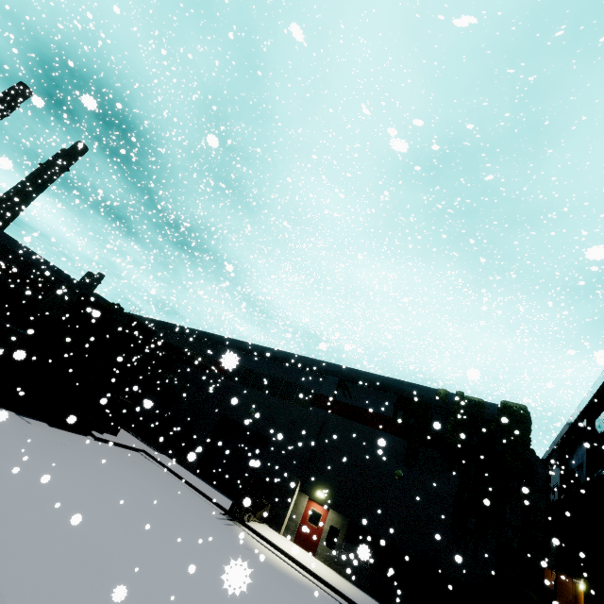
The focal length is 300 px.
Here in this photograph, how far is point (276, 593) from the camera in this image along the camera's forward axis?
11023mm

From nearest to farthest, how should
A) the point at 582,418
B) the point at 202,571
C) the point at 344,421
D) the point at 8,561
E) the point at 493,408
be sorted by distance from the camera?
the point at 8,561 → the point at 202,571 → the point at 493,408 → the point at 344,421 → the point at 582,418

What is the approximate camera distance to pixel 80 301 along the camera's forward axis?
27.3 m

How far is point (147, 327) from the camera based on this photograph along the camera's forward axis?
2400 centimetres

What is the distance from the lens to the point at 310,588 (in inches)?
508

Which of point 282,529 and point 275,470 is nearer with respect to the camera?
point 282,529

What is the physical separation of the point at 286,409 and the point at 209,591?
1341 cm

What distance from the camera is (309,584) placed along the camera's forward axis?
13250 mm

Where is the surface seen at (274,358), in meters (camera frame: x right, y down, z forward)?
(-2.34, 4.72, 25.38)

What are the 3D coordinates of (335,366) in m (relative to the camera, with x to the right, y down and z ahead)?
(2.49, 4.81, 22.47)

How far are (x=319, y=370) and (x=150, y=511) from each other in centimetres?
1319

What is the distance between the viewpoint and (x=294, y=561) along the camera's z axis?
14719mm

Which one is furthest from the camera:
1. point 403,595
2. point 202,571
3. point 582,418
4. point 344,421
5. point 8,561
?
point 582,418

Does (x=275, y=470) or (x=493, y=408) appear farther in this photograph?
(x=275, y=470)

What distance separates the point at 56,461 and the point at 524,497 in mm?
21374

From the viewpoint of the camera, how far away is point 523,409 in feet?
53.0

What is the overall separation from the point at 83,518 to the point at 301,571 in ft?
32.8

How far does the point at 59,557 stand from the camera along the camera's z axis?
24.5 feet

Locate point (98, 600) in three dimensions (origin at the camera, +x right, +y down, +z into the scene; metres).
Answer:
(-4.51, 6.63, 6.70)

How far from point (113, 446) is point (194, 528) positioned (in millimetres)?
10727

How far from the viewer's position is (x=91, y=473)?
13.9 metres

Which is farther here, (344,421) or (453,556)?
(344,421)

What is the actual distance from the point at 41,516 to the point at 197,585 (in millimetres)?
5009
